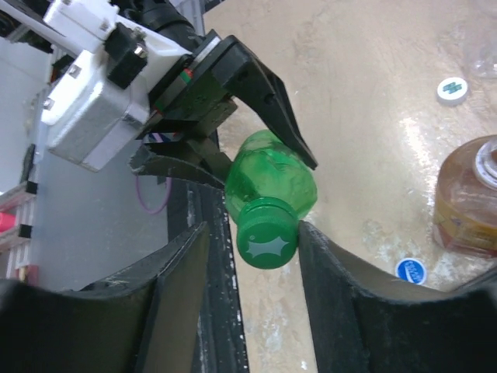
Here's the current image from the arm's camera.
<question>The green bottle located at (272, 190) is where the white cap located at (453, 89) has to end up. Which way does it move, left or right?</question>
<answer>left</answer>
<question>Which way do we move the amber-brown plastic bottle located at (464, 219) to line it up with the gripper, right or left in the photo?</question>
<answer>left</answer>
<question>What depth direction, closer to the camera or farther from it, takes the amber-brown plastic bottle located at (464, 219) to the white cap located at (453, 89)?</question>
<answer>farther</answer>
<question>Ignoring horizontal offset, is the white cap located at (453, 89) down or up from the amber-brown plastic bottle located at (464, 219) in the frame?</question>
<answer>up</answer>
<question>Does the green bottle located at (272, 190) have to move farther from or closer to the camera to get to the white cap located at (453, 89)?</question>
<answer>farther</answer>
